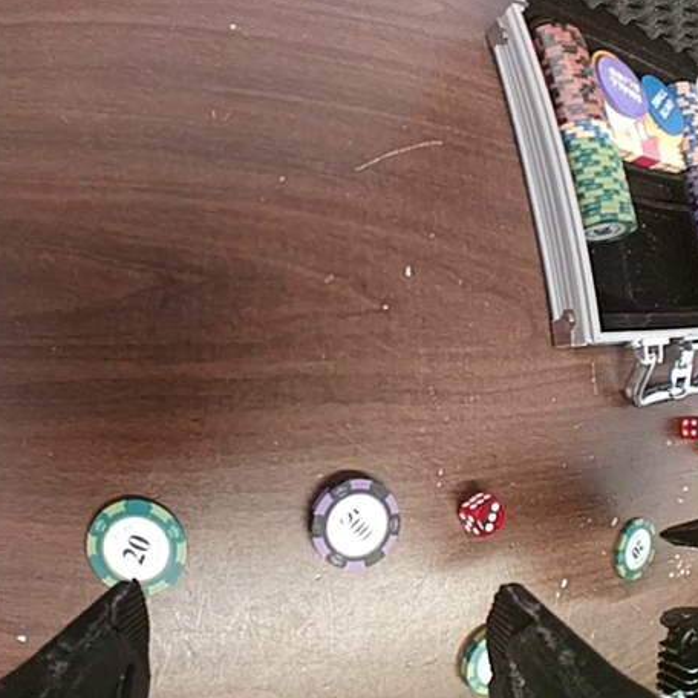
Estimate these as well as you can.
How distant is the purple-rimmed chip located at (x=355, y=524) from the gripper fingertips?
1: 2 in
2: 5 in
-> 2: 5 in
Is the separation between the green chip located at (x=135, y=541) and the tool tip below 3 in?
1: Yes
2: No
-> 2: No
